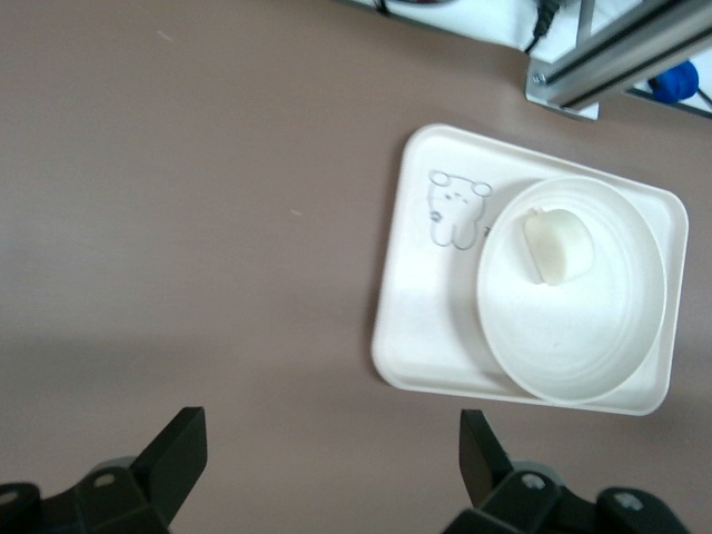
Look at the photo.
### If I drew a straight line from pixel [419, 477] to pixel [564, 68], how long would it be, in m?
0.380 meters

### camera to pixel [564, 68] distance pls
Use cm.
38.0 centimeters

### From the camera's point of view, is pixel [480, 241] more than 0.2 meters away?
Yep

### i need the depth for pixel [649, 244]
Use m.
0.423 meters

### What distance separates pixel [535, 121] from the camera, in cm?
40.7 centimeters

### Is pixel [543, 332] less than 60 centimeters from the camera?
Yep

